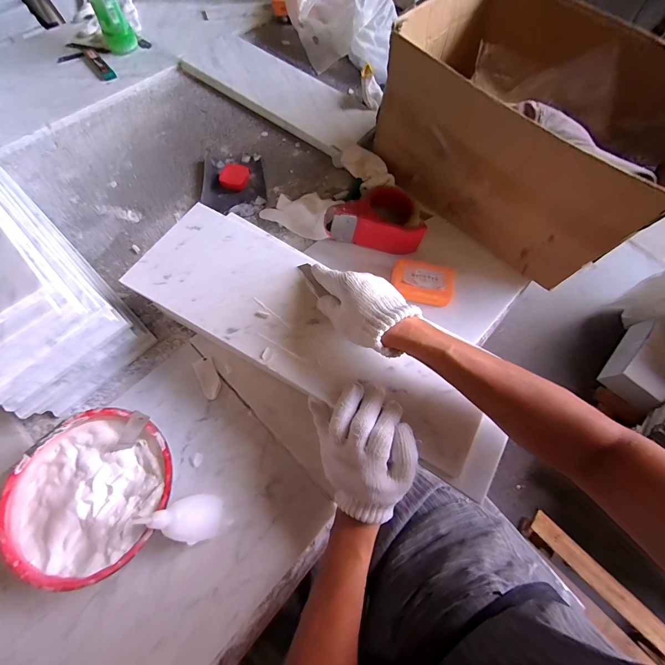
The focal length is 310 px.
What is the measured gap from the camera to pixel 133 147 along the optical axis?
0.61m

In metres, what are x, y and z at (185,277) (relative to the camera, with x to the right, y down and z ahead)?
(-0.185, -0.070, 0.390)

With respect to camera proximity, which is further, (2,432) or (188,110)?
(188,110)

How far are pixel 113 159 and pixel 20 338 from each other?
0.47 metres

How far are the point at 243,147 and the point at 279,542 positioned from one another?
689 mm

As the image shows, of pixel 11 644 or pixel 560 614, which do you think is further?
pixel 11 644

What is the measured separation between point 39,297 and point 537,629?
0.52 m

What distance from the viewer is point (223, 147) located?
0.63 m

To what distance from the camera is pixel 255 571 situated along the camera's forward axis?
35.1 centimetres

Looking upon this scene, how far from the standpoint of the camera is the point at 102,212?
54.6 cm

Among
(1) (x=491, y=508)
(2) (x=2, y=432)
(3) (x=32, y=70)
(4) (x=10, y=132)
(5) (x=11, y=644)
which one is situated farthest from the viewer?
(3) (x=32, y=70)

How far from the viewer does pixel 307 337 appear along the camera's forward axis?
36.9 cm

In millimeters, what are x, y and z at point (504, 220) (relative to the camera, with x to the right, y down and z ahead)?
(269, -174, 481)

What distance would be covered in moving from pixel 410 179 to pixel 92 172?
1.950 feet

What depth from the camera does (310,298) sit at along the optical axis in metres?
0.39

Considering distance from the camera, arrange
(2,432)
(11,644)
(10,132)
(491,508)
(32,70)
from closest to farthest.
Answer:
(11,644) → (2,432) → (491,508) → (10,132) → (32,70)

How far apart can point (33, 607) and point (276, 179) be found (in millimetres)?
681

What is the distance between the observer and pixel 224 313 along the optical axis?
374 millimetres

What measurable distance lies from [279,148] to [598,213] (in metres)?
0.55

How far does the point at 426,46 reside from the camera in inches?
20.16

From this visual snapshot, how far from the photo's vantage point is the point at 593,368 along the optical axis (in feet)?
4.14

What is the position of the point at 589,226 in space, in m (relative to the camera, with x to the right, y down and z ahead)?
(0.335, -0.138, 0.403)

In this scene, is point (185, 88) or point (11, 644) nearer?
point (11, 644)
